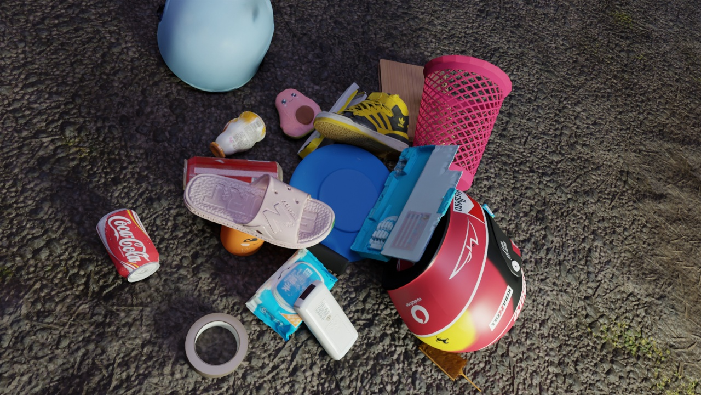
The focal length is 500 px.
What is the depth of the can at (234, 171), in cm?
89.8
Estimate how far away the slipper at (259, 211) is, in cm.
78.2
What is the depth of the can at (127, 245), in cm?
79.3
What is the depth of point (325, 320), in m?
0.801
